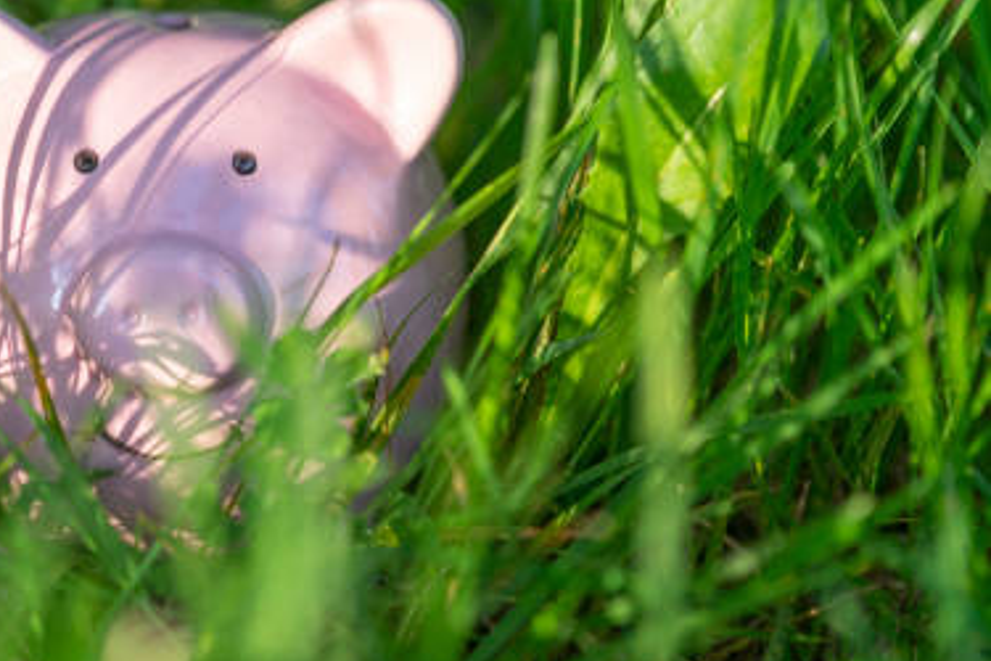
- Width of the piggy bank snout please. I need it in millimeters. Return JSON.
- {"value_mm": 32}
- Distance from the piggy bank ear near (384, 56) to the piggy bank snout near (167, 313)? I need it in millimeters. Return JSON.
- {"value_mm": 60}
